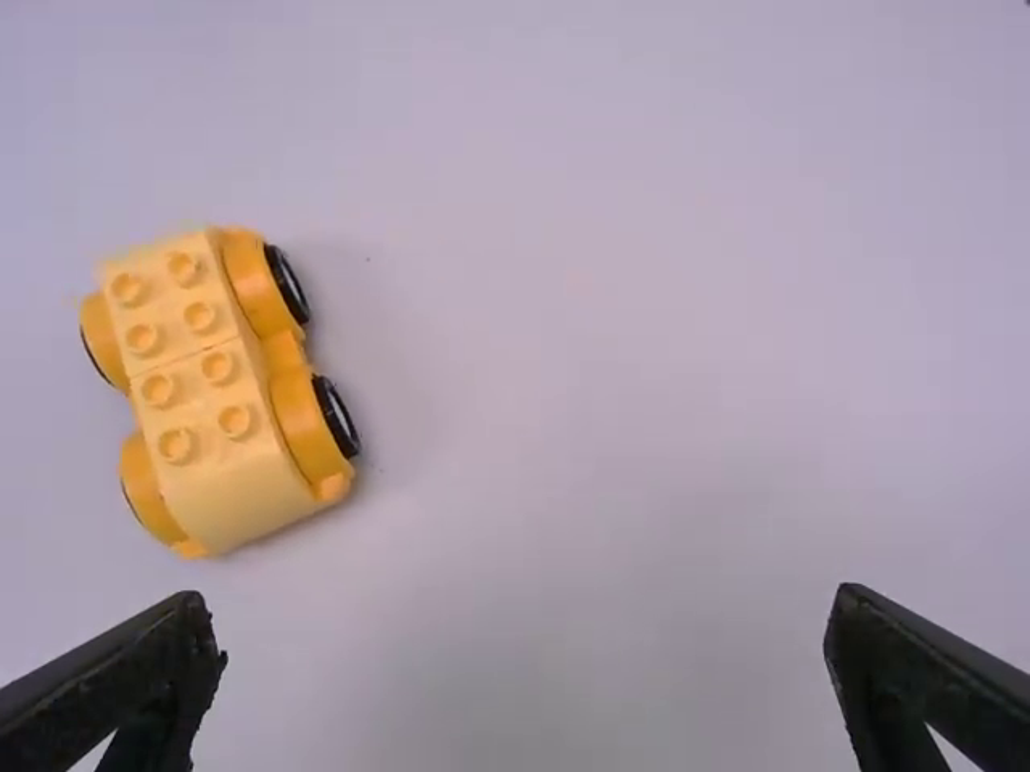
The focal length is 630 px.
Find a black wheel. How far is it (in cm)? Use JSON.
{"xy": [333, 410], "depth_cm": 17.6}
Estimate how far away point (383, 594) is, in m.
0.187
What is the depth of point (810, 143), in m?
0.235
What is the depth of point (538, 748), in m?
0.175
